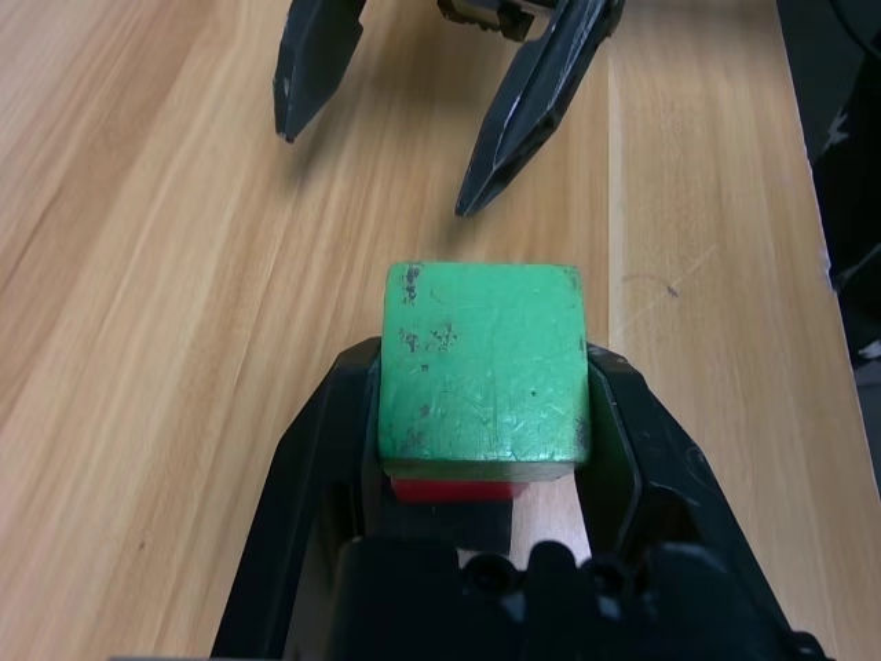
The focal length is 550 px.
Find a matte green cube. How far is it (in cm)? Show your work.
Pixel: (482, 364)
Edge pixels: (380, 382), (588, 382)
Apparent size = 588 − 380 = 208 px
Real size ≈ 3.8 cm
Depth = focal length × real size ÷ apparent size = 550 × 3.8 ÷ 208 = 10.0 cm
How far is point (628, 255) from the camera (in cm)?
23.2
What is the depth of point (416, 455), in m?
0.096
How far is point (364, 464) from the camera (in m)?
0.083
